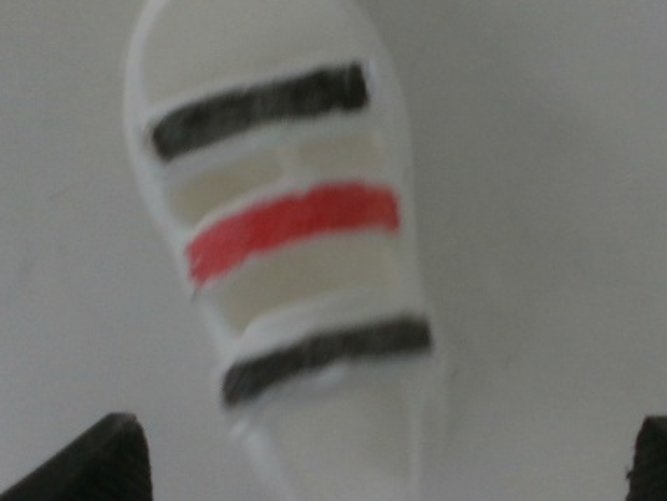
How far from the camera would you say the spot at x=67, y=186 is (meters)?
roughly 0.171 meters

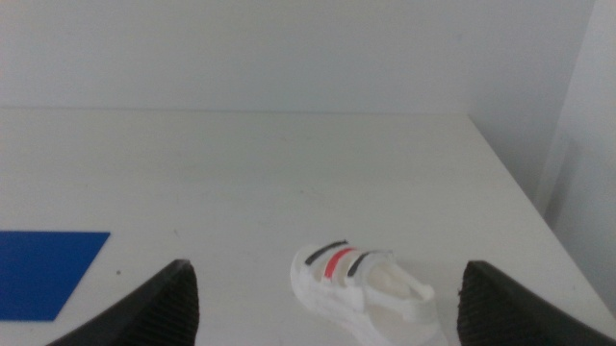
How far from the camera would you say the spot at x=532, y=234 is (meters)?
roughly 0.389 meters

